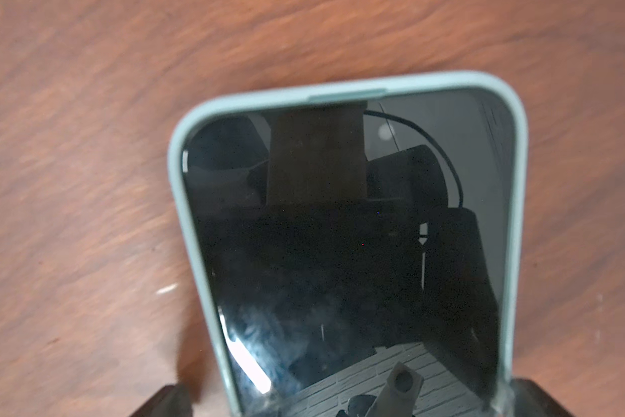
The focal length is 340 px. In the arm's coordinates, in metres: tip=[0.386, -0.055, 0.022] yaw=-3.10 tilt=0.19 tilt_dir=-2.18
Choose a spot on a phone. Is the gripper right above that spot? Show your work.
Phone: pixel (349, 191)
Going straight down, the gripper lands at: (351, 391)
Error right in the image ≈ 0.000 m
Error up in the image ≈ 0.054 m
Image right, in the arm's axes = (cos(yaw), sin(yaw)) = (cos(-3.10), sin(-3.10)) = (-0.999, -0.042)
Image up, in the arm's axes = (-sin(yaw), cos(yaw)) = (0.042, -0.999)
Move = error right × image right + error up × image up = 0.000 × (-0.999, -0.042) + 0.054 × (0.042, -0.999) = (0.002, -0.054) m
Goal = tip + move = (0.386, -0.055) + (0.002, -0.054) = (0.388, -0.109) m
Length of the move = √(0.002² + (-0.054)²) = 0.054 m
Lined up (within 0.02 m)? 0.054 ≥ 0.02, so no
